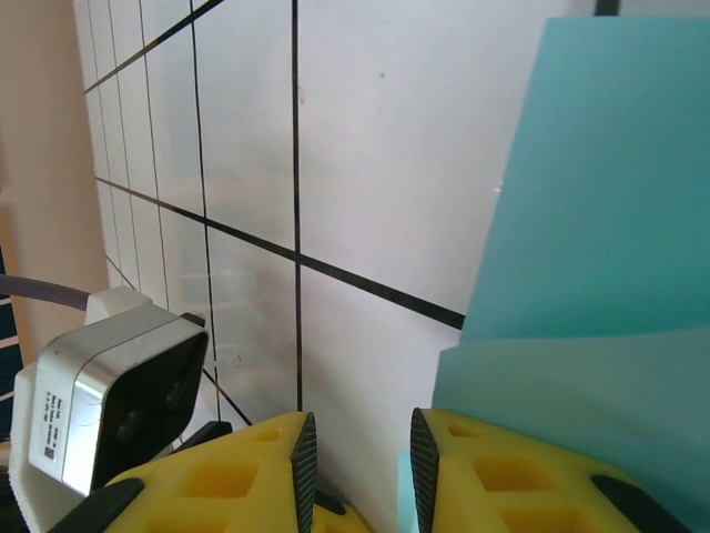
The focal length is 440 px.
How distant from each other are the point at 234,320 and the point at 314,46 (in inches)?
5.49

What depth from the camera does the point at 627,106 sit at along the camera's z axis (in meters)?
0.069

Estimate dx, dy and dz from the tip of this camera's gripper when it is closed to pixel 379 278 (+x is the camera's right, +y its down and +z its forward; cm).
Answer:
(0.5, -3.2, 3.3)

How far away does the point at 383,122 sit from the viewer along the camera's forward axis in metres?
0.115

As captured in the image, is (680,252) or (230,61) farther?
(230,61)

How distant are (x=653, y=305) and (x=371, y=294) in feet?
0.247

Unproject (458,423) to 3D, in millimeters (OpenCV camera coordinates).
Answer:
(19, 28, 80)

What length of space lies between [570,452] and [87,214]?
25.67 inches

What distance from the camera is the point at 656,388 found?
2.66 inches

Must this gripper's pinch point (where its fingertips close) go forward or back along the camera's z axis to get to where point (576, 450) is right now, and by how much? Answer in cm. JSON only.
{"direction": "back", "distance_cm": 1.7}

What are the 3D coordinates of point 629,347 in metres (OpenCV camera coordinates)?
(0.044, 0.012, 0.070)

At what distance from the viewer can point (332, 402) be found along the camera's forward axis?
0.158 metres

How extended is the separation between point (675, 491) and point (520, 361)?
0.030m

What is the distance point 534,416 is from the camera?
0.263ft

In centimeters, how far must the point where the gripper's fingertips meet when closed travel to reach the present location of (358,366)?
4.8

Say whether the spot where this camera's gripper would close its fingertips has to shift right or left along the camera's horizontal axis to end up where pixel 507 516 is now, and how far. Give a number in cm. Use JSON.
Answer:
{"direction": "right", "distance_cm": 1.8}

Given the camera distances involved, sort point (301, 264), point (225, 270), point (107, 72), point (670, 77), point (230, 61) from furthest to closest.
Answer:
point (107, 72) > point (225, 270) > point (230, 61) > point (301, 264) > point (670, 77)

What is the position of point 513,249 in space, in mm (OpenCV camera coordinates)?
(32, -4, 89)

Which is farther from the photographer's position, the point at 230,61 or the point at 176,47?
the point at 176,47

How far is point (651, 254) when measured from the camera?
68 millimetres

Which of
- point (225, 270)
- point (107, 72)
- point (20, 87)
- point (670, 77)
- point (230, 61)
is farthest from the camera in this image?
point (20, 87)

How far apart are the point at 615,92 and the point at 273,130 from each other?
12.0 centimetres

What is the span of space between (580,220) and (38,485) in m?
0.196

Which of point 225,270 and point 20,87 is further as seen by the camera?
point 20,87

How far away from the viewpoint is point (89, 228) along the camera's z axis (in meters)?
0.585

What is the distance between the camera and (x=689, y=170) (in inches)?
2.51

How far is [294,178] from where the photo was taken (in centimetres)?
15.6
